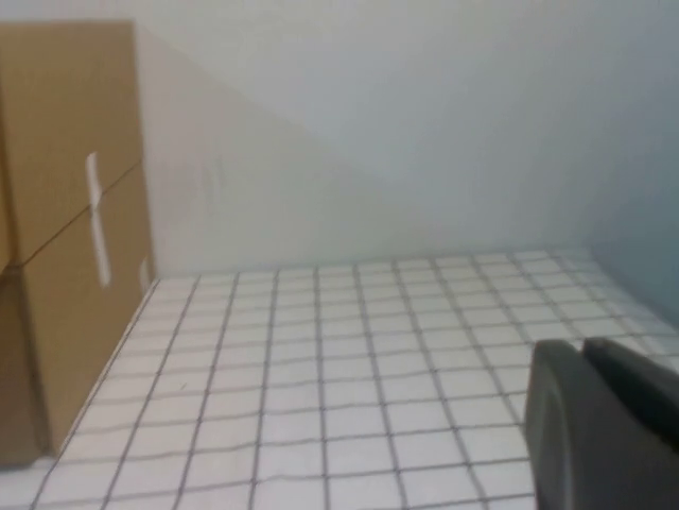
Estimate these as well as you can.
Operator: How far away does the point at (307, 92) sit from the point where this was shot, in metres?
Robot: 0.727 metres.
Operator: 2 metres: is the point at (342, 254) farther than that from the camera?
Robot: No.
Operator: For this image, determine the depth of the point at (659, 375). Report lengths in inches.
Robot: 3.9 inches.
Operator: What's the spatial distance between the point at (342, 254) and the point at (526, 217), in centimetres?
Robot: 23.3 centimetres.
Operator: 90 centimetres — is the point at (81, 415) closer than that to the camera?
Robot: Yes.
